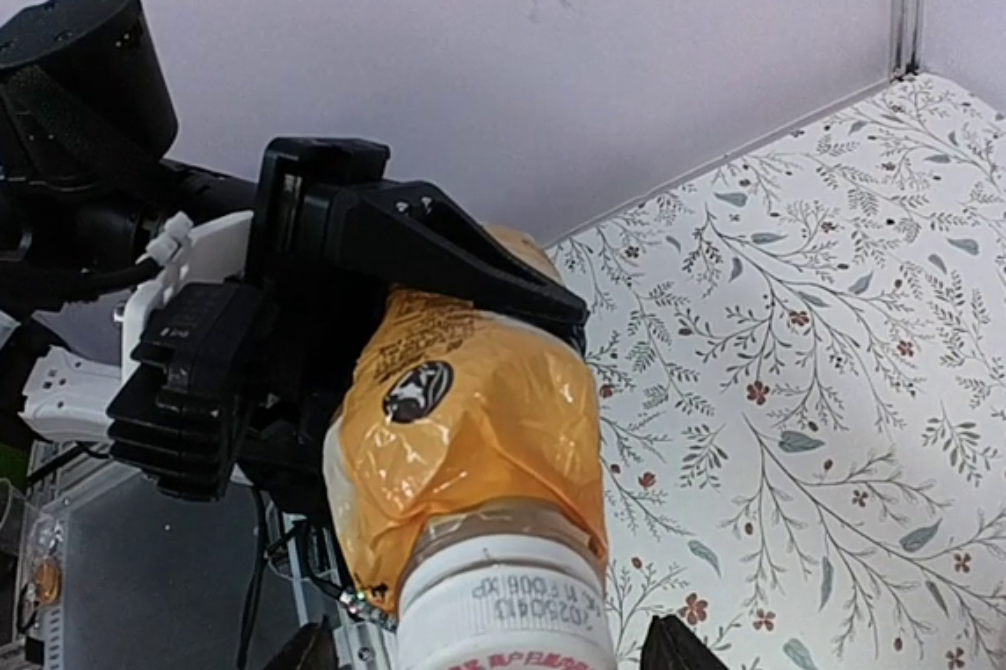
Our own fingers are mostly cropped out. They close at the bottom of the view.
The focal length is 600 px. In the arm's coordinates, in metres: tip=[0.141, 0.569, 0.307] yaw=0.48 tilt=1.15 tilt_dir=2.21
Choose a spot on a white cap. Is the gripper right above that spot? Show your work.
White cap: pixel (507, 663)
Going straight down, the gripper lands at: (488, 649)
Gap right in the picture ≈ 0.012 m
Gap up in the picture ≈ -0.007 m
Picture right, in the arm's axes = (cos(yaw), sin(yaw)) = (cos(0.48), sin(0.48)) = (0.887, 0.462)
Picture up, in the arm's axes = (-sin(yaw), cos(yaw)) = (-0.462, 0.887)
Move = gap right × picture right + gap up × picture up = 0.012 × (0.887, 0.462) + (-0.007) × (-0.462, 0.887) = (0.014, -0.001) m
Target = tip + move = (0.141, 0.569) + (0.014, -0.001) = (0.155, 0.568) m
Distance to move = √(0.014² + (-0.001)²) = 0.014 m
Lined up (within 0.02 m)? 0.014 < 0.02, so yes
